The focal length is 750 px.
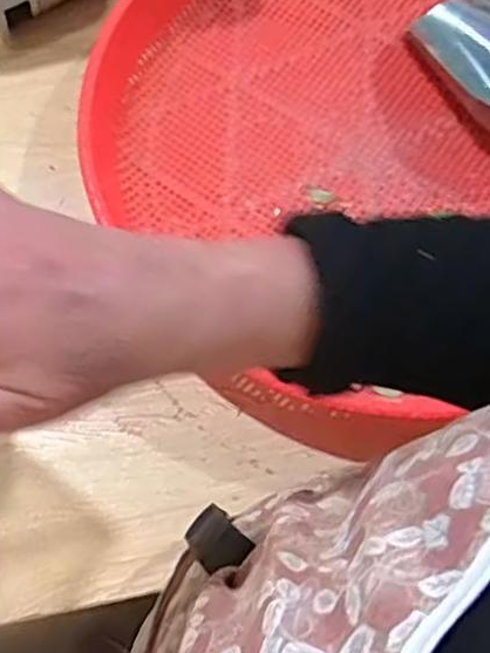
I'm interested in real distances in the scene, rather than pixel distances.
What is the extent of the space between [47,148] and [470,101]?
0.374 m

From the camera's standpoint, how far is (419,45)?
28.10 inches

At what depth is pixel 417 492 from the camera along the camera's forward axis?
0.878 ft

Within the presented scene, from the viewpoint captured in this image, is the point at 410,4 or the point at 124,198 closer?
the point at 124,198

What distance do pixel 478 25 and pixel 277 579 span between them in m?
0.603

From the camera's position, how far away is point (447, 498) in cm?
25.4

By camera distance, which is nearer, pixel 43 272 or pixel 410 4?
pixel 43 272

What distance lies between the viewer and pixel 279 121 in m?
0.701

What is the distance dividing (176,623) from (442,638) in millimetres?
252

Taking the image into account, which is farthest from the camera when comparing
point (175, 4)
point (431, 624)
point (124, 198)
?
point (175, 4)

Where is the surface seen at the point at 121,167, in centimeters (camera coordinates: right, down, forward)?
(-11.3, -14.3, 66.2)

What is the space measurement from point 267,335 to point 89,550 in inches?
13.71

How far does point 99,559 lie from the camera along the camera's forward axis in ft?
1.832

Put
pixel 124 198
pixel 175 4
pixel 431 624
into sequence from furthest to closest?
1. pixel 175 4
2. pixel 124 198
3. pixel 431 624

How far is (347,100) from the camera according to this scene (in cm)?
71.3

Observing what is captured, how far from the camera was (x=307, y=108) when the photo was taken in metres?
0.708

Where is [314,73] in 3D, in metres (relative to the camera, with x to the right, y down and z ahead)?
(0.063, -0.241, 0.722)

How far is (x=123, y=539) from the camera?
22.22 inches

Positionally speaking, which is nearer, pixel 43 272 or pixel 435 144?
pixel 43 272

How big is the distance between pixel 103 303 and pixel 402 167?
0.487m

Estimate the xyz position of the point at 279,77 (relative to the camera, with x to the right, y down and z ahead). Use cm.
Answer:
(3.0, -23.6, 71.5)

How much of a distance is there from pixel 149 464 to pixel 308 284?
1.115ft

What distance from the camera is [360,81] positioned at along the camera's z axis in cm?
72.0
